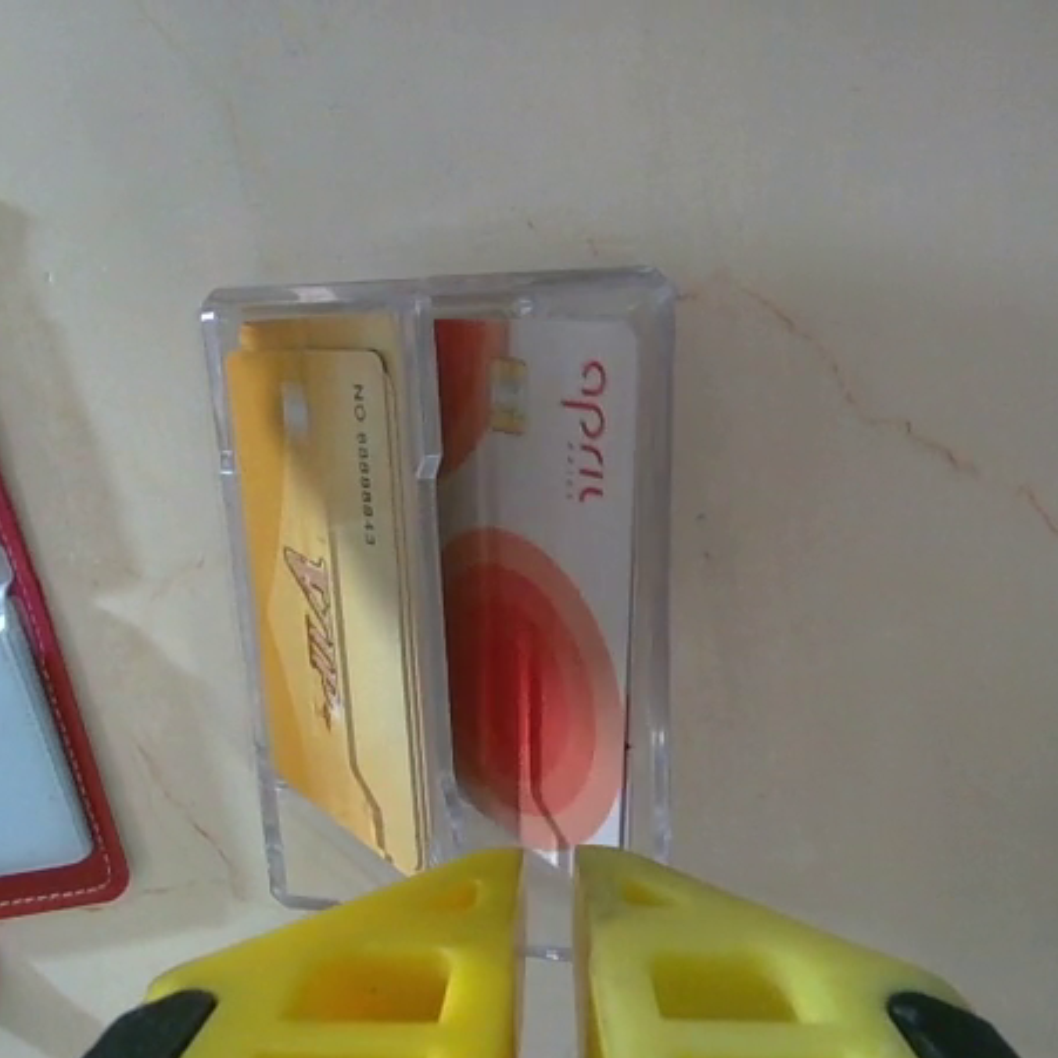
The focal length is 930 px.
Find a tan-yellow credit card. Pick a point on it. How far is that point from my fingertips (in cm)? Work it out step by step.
Where the fingertips would meet: pixel (550, 892), depth ~ 9.4 cm
Tan-yellow credit card: pixel (315, 397), depth ~ 14.7 cm
Forward = object depth - fingertip depth = 14.7 - 9.4 = 5.3 cm
Right of the fingertips ~ -3.7 cm
Down from the fingertips ~ -6.0 cm
Distance = sqrt(forward**2 + right**2 + down**2) = sqrt(5.3**2 + (-3.7)**2 + (-6.0)**2) = 8.8 cm
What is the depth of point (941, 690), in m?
0.193
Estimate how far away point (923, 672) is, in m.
0.192
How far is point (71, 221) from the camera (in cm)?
17.3
